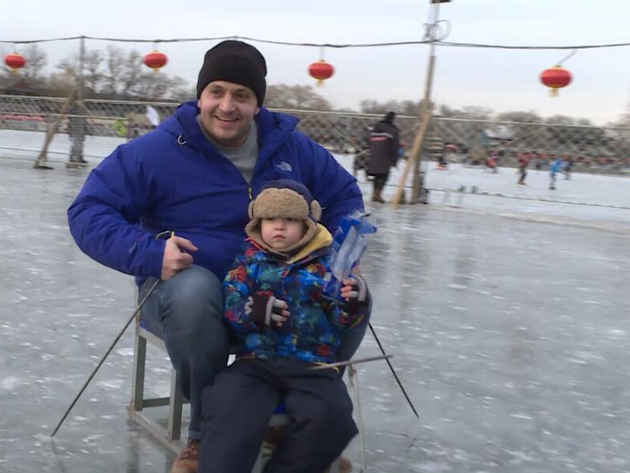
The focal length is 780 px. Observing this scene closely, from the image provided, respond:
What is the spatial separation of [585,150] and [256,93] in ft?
31.1

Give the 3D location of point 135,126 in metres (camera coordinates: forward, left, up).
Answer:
(13.55, 3.11, 1.90)

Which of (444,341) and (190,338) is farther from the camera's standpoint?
(444,341)

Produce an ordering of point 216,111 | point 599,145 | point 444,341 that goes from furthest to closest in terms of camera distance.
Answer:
1. point 599,145
2. point 444,341
3. point 216,111

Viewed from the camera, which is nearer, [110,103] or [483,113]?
[483,113]

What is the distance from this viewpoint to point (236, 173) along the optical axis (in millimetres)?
2146

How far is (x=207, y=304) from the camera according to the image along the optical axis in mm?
1877

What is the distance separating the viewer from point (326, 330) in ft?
6.26

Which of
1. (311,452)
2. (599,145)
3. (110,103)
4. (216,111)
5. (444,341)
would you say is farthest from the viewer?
(110,103)

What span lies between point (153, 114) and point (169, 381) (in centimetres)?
1068

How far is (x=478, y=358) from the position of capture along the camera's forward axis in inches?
133

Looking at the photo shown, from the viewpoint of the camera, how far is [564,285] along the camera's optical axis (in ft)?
17.4

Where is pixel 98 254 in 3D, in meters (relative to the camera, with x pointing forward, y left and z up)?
(1.94, 0.54, -0.04)

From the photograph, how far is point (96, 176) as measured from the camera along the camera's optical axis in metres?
2.04

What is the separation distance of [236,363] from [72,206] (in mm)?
590

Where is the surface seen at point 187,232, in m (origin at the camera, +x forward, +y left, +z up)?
(2.10, 0.34, 0.01)

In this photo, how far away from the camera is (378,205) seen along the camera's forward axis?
10408 millimetres

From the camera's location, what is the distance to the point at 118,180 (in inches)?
80.1

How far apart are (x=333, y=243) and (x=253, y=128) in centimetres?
50

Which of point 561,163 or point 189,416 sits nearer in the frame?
point 189,416

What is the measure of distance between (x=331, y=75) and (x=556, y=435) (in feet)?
34.2

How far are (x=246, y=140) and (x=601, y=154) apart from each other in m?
9.66

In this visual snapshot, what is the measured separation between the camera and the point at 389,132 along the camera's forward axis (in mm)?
10902
